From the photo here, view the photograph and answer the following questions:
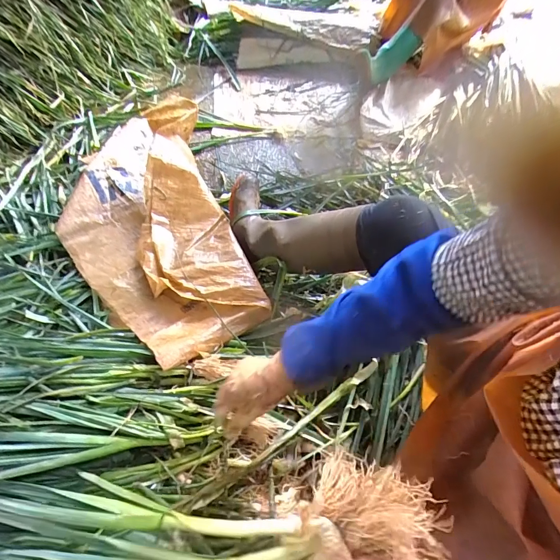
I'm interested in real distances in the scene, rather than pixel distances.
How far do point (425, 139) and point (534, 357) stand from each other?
3.257 ft

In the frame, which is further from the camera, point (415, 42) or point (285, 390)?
point (415, 42)

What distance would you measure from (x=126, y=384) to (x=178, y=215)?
1.416 feet

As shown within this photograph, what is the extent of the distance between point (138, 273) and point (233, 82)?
880mm

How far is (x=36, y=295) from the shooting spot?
744 mm

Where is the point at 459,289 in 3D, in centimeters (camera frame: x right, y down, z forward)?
(18.1, 1.0, 35.7)

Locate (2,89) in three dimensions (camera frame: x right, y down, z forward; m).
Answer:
(-0.790, -0.542, 1.008)

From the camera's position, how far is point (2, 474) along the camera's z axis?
50.4cm

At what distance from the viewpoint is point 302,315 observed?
2.528 feet

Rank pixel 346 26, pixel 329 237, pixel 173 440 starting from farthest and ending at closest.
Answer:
pixel 346 26 → pixel 329 237 → pixel 173 440

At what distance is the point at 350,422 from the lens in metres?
0.652

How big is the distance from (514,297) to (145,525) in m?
0.457

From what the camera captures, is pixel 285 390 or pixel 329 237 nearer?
pixel 285 390

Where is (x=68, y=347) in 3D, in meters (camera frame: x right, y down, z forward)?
(-0.393, 0.125, 0.659)

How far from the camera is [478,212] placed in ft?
3.207

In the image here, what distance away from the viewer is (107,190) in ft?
3.012

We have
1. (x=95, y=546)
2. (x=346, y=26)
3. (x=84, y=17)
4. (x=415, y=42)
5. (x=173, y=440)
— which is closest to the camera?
(x=95, y=546)

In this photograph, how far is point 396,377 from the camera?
682 mm

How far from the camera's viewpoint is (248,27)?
1255 mm

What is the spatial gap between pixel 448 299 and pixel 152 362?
20.57 inches

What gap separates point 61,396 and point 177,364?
0.611ft

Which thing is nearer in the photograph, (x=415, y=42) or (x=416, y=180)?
(x=416, y=180)

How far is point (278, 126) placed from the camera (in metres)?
1.232
